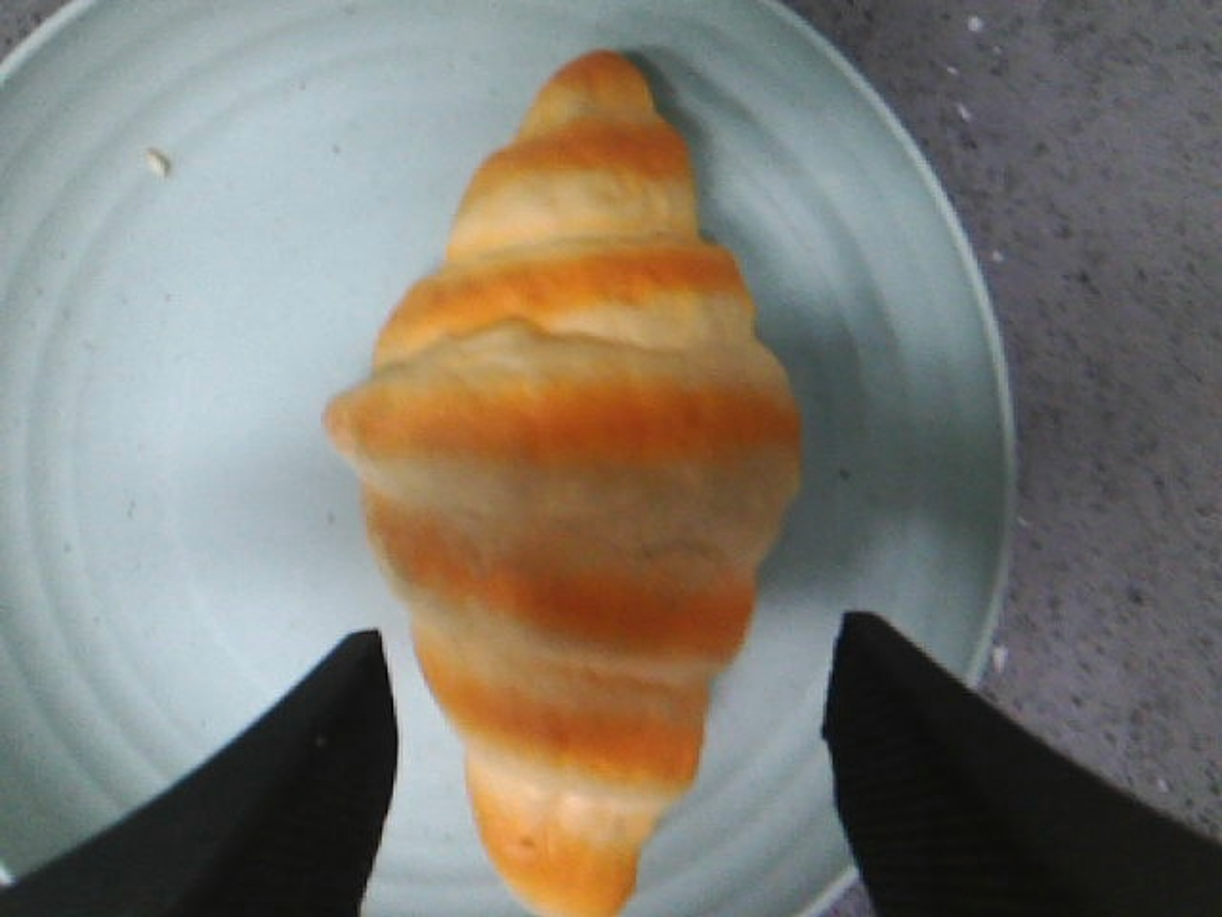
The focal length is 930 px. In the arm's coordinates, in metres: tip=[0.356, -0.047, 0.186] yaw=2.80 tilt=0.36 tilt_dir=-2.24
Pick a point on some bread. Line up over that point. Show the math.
Bread: pixel (569, 430)
Going straight down, the gripper lands at: (597, 636)
Error right in the image ≈ -0.004 m
Error up in the image ≈ 0.034 m
Image right, in the arm's axes = (cos(yaw), sin(yaw)) = (cos(2.80), sin(2.80)) = (-0.942, 0.335)
Image up, in the arm's axes = (-sin(yaw), cos(yaw)) = (-0.335, -0.942)
Move = error right × image right + error up × image up = -0.004 × (-0.942, 0.335) + 0.034 × (-0.335, -0.942) = (-0.008, -0.033) m
Target = tip + move = (0.356, -0.047) + (-0.008, -0.033) = (0.348, -0.080) m
Distance to move = √((-0.008)² + (-0.033)²) = 0.034 m
Lined up to begin with (within 0.02 m)? 0.034 ≥ 0.02, so no
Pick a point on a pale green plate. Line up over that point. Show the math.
Pale green plate: pixel (188, 310)
Going straight down, the gripper lands at: (597, 636)
Error right in the image ≈ -0.070 m
Error up in the image ≈ 0.058 m
Image right, in the arm's axes = (cos(yaw), sin(yaw)) = (cos(2.80), sin(2.80)) = (-0.942, 0.335)
Image up, in the arm's axes = (-sin(yaw), cos(yaw)) = (-0.335, -0.942)
Move = error right × image right + error up × image up = -0.070 × (-0.942, 0.335) + 0.058 × (-0.335, -0.942) = (0.047, -0.078) m
Target = tip + move = (0.356, -0.047) + (0.047, -0.078) = (0.403, -0.125) m
Distance to move = √(0.047² + (-0.078)²) = 0.091 m
Lined up to begin with (within 0.02 m)? 0.091 ≥ 0.02, so no
